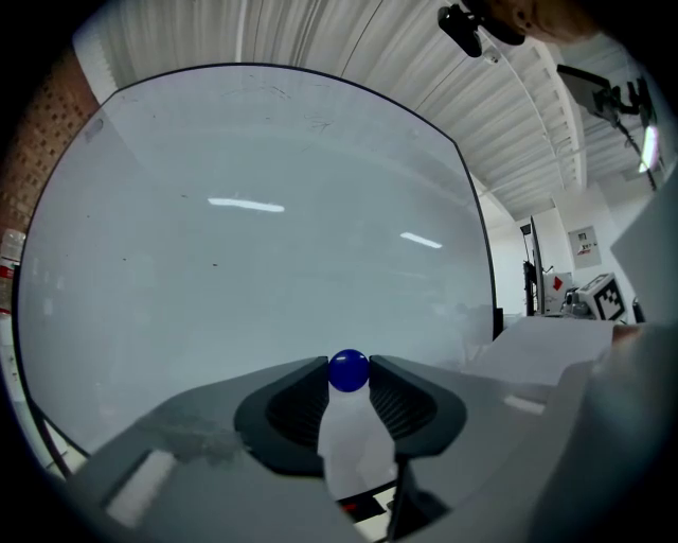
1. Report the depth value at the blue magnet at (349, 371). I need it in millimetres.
The range from the camera to the blue magnet at (349, 371) is 93 mm.
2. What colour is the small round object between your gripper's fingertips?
Dark blue.
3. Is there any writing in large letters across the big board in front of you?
No, there isn't.
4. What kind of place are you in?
You are indoors, in a room with a white ridged ceiling that looks like a workshop or lab.
